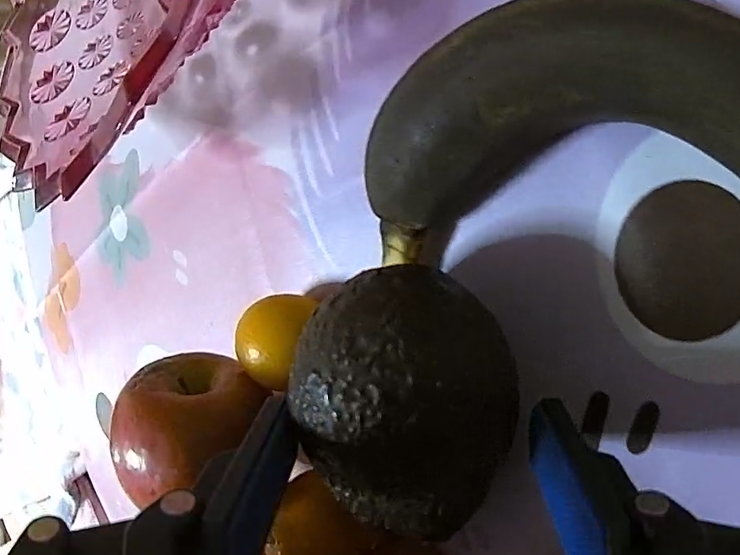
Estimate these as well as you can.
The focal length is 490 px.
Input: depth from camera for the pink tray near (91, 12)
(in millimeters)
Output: I'd say 197 mm.
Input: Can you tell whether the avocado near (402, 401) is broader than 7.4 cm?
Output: No
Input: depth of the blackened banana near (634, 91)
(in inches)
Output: 3.4 in.
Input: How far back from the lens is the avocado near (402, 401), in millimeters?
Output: The camera is 95 mm from the avocado near (402, 401).
